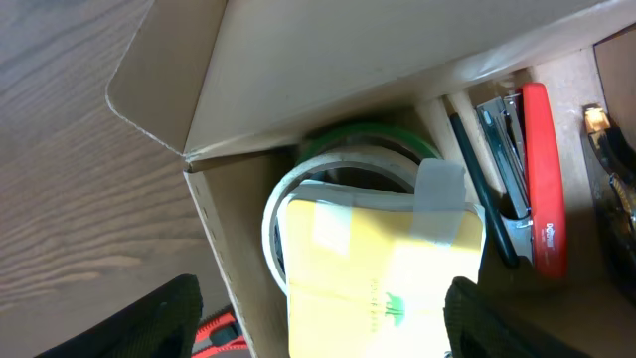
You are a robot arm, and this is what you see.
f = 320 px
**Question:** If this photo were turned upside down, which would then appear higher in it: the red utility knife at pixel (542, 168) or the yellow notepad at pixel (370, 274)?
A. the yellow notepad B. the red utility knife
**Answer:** A

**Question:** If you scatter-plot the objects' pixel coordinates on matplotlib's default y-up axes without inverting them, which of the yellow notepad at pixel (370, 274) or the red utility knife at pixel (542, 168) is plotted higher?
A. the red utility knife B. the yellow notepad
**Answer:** B

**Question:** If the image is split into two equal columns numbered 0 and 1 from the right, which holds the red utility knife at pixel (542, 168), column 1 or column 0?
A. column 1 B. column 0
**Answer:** B

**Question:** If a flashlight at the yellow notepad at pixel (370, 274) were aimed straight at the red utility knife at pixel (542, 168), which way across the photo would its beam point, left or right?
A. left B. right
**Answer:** B

